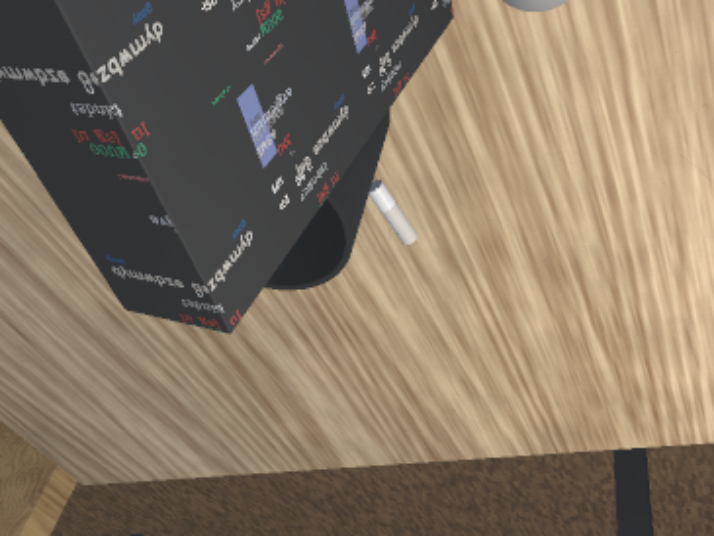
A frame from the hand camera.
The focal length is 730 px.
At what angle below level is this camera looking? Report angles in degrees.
42
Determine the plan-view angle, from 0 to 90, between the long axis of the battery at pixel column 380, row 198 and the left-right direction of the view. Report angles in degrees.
59
